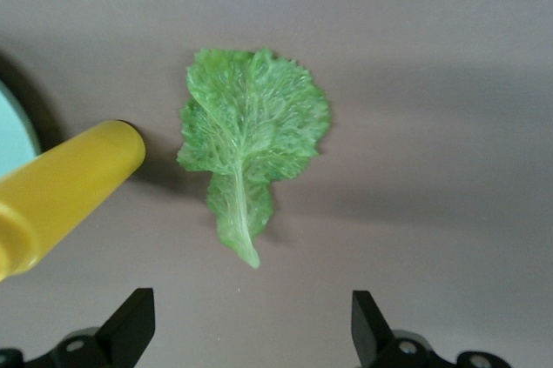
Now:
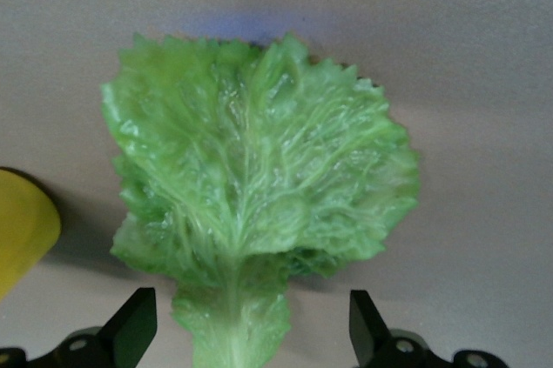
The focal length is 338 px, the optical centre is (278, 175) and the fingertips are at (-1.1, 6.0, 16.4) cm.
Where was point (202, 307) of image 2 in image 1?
[223, 190]
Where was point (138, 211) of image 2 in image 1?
[189, 141]
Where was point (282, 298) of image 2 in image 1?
[267, 193]
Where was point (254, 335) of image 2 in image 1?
[252, 210]
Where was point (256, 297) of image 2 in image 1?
[252, 187]
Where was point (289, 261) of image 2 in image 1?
[268, 156]
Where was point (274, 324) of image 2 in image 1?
[263, 206]
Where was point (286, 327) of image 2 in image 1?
[270, 211]
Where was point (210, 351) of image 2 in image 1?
[228, 218]
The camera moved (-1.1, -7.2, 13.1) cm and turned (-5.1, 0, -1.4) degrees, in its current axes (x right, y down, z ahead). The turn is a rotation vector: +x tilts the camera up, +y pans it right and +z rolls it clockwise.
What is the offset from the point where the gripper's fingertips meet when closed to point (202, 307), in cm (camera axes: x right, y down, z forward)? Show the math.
Match in image 1: (223, 190)
Lens distortion: small
Without the rotation = (223, 190) rotated by (5.1, 0, 1.4) degrees = (223, 159)
Shift in y = 159 − 307 = -148 px
Pixels from centre = 159 − 175 = -16 px
Depth = (focal length × move down − pixels from centre × move ahead) / shift = (338 × (-7.2) − (-16) × 13.1) / (-148) = (-2433.6 − (-209.6)) / (-148) = -2224 / (-148) = 15.0 cm
Right of the camera = (x − centre x) × depth / focal length = (202 − 278) × 15.0 / 338 = -3.4 cm
Down from the camera = (y − centre y) × depth / focal length = (307 − 175) × 15.0 / 338 = 5.9 cm
From the fingertips = (right, down, depth) − fingertips = (-3.4, 5.9, 15.0) − (-1.1, 6.0, 16.4) = (-2.3, -0.1, -1.4) cm
Is that point where the fingertips would close? maybe
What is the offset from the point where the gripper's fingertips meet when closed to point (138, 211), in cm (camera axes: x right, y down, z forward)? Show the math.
Match in image 1: (189, 141)
Lens distortion: small
Without the rotation = (189, 141) rotated by (5.1, 0, 1.4) degrees = (189, 108)
Shift in y = 108 − 211 = -103 px
Pixels from centre = 108 − 175 = -67 px
Depth = (focal length × move down − pixels from centre × move ahead) / shift = (338 × (-7.2) − (-67) × 13.1) / (-103) = (-2433.6 − (-877.7)) / (-103) = -1555.9 / (-103) = 15.1 cm
Right of the camera = (x − centre x) × depth / focal length = (138 − 278) × 15.1 / 338 = -6.3 cm
Down from the camera = (y − centre y) × depth / focal length = (211 − 175) × 15.1 / 338 = 1.6 cm
From the fingertips = (right, down, depth) − fingertips = (-6.3, 1.6, 15.1) − (-1.1, 6.0, 16.4) = (-5.2, -4.4, -1.3) cm
Is that point where the fingertips would close? no
